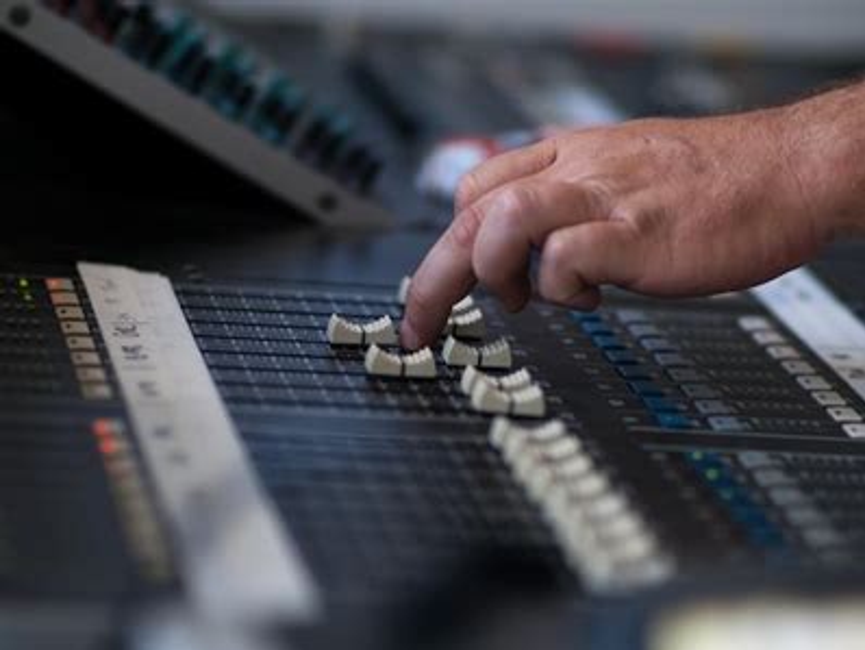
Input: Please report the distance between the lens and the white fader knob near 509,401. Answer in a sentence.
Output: Looking through the camera, the white fader knob near 509,401 is about 1.030m away.
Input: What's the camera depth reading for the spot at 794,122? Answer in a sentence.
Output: The z-distance from the camera to the spot at 794,122 is 1.110m.
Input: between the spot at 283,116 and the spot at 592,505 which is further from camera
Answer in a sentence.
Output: Ranking the spot at 283,116 and the spot at 592,505 by depth, the farther comes out as the spot at 283,116.
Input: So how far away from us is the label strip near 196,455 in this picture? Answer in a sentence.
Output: The camera's distance to the label strip near 196,455 comes out to 0.957m.
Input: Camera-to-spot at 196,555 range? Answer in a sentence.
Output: The picture puts the spot at 196,555 at a depth of 0.886m.
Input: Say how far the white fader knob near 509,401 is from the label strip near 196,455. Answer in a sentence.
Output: The straight-line distance between the white fader knob near 509,401 and the label strip near 196,455 is 0.121m.
